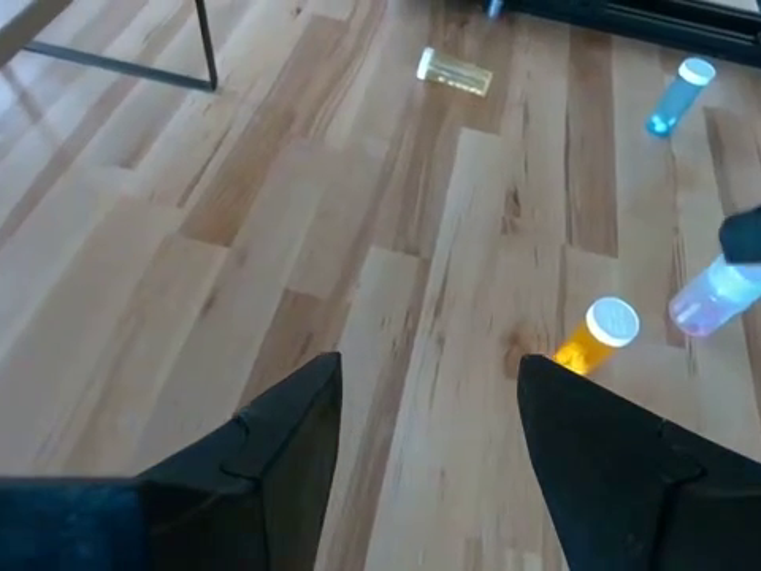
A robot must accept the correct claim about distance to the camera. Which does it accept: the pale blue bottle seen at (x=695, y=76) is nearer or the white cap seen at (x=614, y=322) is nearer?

the white cap is nearer

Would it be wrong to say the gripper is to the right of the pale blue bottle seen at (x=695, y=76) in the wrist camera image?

yes

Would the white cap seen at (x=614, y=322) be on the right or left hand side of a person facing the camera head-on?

left

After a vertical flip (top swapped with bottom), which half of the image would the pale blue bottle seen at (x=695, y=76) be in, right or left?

right

